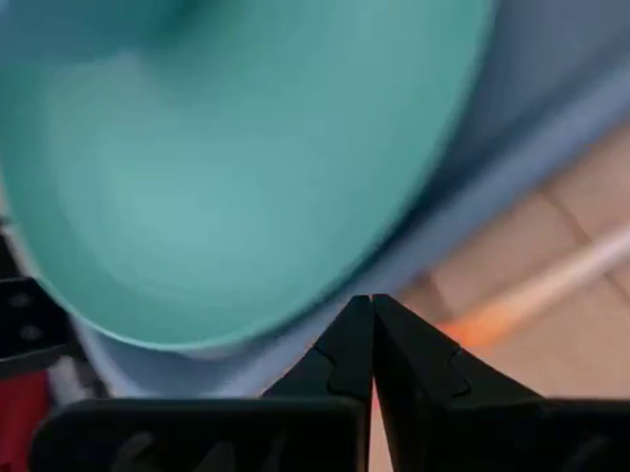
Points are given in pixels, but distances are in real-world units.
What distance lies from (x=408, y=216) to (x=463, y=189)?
0.066 ft

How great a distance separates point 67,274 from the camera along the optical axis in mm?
199

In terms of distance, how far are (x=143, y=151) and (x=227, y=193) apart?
0.187ft

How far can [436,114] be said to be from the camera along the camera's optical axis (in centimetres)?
13.3

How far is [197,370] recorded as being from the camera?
0.179 metres

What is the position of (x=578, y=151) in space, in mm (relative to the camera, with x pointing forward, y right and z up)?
(114, 73, 23)

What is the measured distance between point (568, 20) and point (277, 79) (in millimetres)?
102

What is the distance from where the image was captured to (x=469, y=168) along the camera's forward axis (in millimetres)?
136

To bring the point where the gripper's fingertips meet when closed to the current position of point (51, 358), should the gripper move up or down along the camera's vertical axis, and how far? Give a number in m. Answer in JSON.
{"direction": "down", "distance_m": 0.044}

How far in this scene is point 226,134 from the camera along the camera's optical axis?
0.184 meters

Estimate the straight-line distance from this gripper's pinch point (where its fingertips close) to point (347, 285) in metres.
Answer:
0.036

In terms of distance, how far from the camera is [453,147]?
0.139m

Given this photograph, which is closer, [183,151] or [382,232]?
[382,232]

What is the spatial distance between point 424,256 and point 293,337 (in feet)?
0.184

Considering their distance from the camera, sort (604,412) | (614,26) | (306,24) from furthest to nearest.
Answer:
(306,24), (614,26), (604,412)

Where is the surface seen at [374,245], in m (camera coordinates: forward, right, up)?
(0.142, 0.020, -0.003)

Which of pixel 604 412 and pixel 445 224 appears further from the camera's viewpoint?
pixel 445 224

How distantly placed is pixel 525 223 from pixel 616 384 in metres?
0.053

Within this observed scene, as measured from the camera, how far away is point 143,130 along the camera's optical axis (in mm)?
207

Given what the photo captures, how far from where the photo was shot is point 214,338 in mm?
162

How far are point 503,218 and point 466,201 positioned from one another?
1.7cm

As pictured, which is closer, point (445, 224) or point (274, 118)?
point (445, 224)

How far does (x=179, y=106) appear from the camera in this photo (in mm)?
196

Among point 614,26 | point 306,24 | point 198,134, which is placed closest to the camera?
point 614,26

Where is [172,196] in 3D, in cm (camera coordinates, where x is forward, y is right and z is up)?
(19.9, -6.6, 1.9)

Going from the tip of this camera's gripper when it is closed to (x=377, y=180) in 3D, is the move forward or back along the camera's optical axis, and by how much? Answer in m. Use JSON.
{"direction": "forward", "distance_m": 0.037}

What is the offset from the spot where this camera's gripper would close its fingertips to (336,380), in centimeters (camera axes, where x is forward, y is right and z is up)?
(-4.7, -1.1, -0.2)
